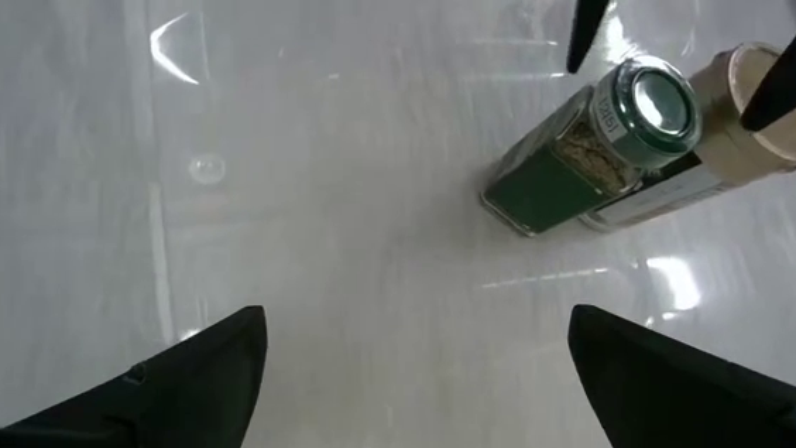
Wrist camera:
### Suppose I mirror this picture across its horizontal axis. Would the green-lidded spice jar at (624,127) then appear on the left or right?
right

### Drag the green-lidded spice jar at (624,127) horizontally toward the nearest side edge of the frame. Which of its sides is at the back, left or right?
left

